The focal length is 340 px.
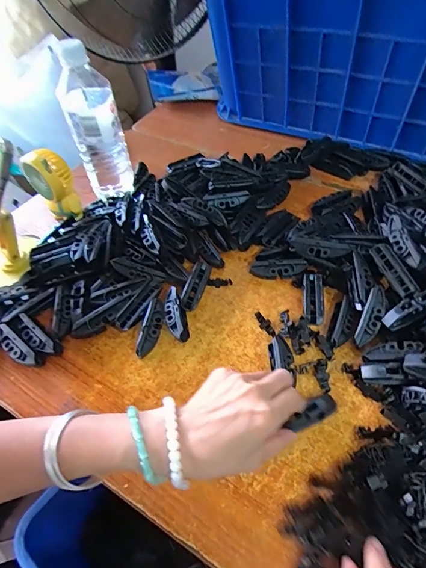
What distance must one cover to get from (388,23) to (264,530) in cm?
58.9

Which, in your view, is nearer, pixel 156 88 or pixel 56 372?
pixel 56 372

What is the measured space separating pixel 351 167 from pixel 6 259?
546mm

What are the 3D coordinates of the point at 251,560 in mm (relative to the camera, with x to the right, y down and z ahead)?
(31, 220, 272)

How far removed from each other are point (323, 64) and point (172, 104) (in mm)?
355

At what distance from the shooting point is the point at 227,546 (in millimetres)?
278

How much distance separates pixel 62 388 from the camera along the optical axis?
365 millimetres

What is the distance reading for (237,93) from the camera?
0.635 m

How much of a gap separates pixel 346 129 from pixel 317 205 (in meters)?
0.198

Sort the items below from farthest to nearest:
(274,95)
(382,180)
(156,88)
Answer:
1. (156,88)
2. (274,95)
3. (382,180)

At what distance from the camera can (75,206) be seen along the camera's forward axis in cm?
51.6

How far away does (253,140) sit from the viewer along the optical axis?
2.165 ft

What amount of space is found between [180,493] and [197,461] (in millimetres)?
78

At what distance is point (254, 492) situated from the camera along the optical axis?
0.300 meters

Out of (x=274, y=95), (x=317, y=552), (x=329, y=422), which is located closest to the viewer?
(x=317, y=552)

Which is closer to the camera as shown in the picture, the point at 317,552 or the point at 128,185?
the point at 317,552

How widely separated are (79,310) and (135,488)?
0.200 m

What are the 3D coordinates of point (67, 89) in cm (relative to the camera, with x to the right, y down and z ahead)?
(-19.4, -25.9, 45.8)

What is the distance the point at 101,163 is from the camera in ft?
1.688

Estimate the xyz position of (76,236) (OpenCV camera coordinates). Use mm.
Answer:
(-189, -66, 474)

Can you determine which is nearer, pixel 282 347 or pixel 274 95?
pixel 282 347

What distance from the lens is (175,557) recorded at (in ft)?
2.178

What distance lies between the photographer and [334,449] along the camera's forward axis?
31.8 centimetres
